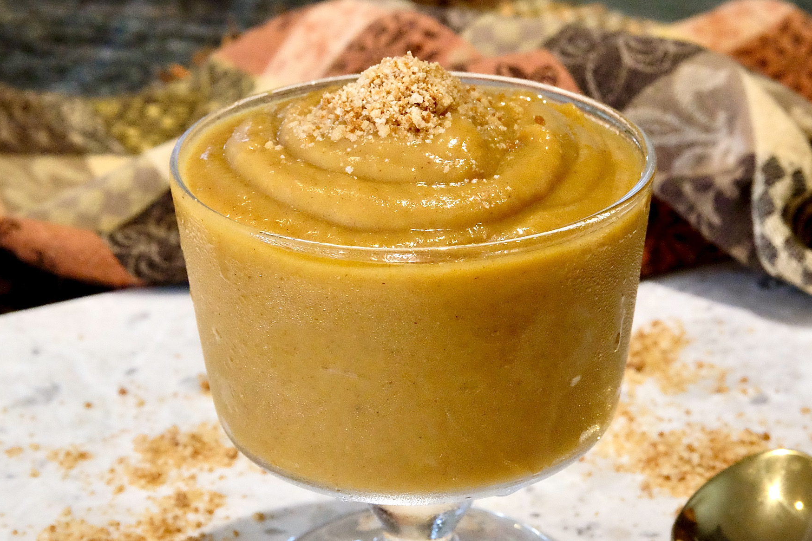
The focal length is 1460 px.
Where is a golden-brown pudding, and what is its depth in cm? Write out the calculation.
Location: (411, 278)
Edges: (187, 262), (631, 295)
Apparent span = sqrt((631 - 187)^2 + (295 - 262)^2) = 445 px
Physical span: about 8.0 cm
Depth = focal length * physical span / apparent span = 1460 * 8.0 / 445 = 26.2 cm
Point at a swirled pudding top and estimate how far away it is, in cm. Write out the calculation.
Location: (410, 162)
Edges: (179, 162), (644, 159)
Apparent span = sqrt((644 - 179)^2 + (162 - 159)^2) = 465 px
Physical span: about 8.5 cm
Depth = focal length * physical span / apparent span = 1460 * 8.5 / 465 = 26.7 cm
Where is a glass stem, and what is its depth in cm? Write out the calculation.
Location: (420, 521)
Edges: (380, 521), (462, 518)
Apparent span = sqrt((462 - 380)^2 + (521 - 518)^2) = 82 px
Physical span: about 1.8 cm
Depth = focal length * physical span / apparent span = 1460 * 1.8 / 82 = 32.0 cm
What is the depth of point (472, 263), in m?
0.25
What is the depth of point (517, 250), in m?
0.25
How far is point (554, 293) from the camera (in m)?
0.26
